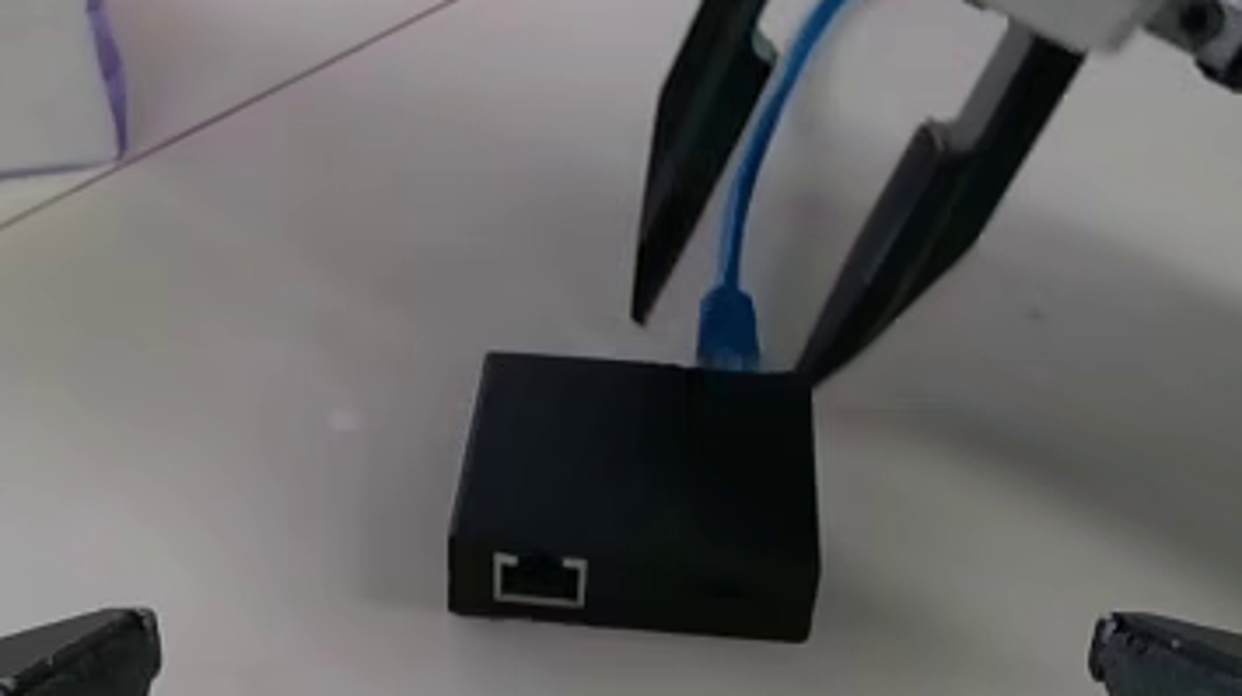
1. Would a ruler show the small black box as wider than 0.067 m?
no
